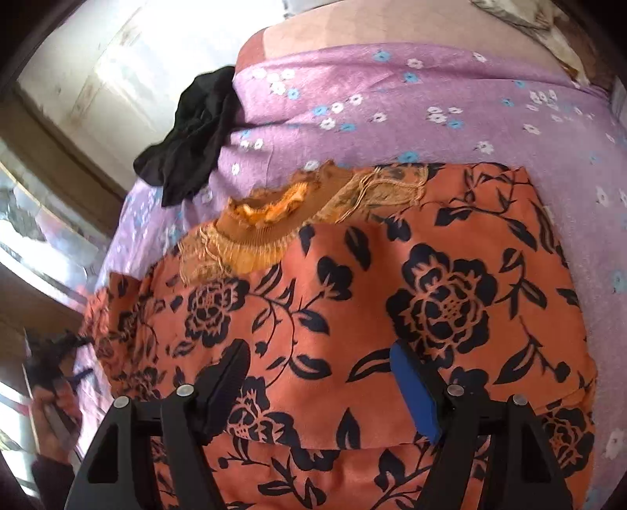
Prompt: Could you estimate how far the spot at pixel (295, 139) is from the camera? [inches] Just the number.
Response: 11.5

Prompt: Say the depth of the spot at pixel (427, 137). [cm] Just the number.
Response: 21.2

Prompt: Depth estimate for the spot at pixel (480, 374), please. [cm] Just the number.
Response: 10.0

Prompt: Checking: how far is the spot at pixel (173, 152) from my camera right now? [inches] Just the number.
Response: 13.7

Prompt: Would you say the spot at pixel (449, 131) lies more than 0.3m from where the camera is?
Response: No.

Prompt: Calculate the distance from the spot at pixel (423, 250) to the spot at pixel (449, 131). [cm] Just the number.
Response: 17.6

